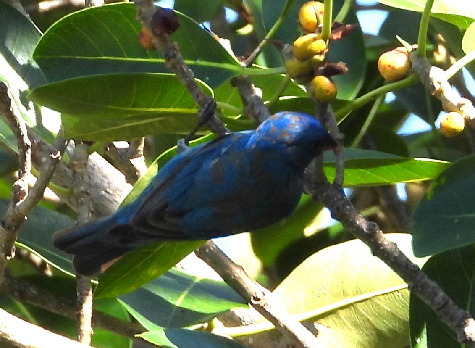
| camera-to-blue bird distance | 45.3 cm |
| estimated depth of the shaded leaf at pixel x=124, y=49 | 41.3 cm |
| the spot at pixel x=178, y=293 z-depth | 46.7 cm |
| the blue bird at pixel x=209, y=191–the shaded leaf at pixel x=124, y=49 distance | 7.7 cm |
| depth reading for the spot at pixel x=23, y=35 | 44.5 cm |
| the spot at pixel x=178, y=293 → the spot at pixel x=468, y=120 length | 16.1 cm |
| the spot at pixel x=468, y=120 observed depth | 37.5 cm |
